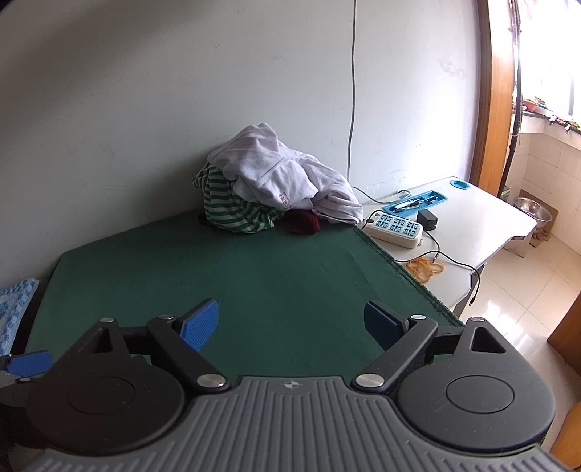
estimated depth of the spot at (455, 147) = 37.1 inches
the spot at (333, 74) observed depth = 24.6 inches
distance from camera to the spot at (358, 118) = 28.5 inches
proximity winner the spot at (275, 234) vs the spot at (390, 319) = the spot at (390, 319)
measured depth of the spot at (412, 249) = 25.5 inches
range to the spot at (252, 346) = 13.1 inches
